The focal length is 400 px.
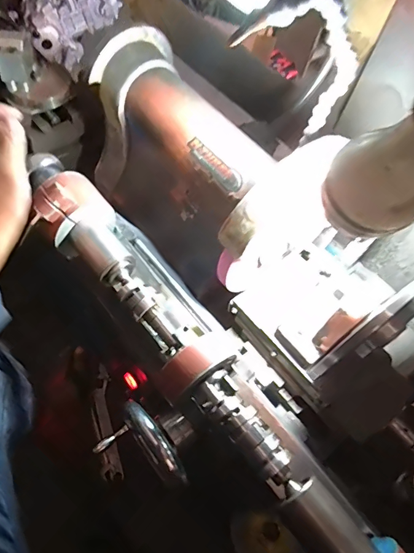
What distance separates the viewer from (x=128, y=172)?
65.1 cm

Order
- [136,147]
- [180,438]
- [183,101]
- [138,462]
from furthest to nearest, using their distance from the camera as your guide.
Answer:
[138,462] → [136,147] → [183,101] → [180,438]

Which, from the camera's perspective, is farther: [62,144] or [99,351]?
[99,351]

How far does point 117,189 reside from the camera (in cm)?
68.6

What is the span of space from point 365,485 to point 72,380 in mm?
686

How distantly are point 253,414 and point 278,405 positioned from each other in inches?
8.34

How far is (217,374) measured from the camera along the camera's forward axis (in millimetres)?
382

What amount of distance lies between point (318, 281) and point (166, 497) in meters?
0.51

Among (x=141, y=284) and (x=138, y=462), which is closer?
(x=141, y=284)

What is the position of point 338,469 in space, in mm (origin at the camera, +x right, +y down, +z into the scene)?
(285, 422, 873)

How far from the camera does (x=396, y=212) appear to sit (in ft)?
1.01

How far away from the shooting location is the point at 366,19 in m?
0.59

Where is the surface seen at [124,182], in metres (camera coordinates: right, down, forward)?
(-0.139, -0.156, 0.667)

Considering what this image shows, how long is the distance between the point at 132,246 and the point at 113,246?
3.1 centimetres

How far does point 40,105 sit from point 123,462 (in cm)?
73.2

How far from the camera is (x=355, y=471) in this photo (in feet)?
2.81

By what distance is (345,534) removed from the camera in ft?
1.04

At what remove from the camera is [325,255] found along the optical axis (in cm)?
62.4

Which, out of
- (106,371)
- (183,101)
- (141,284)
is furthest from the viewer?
(106,371)

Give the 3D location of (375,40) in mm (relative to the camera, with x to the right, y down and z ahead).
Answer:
(229, -322, 596)

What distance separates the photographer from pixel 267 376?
0.55 metres

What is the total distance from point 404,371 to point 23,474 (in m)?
0.81

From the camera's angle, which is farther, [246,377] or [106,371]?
[106,371]
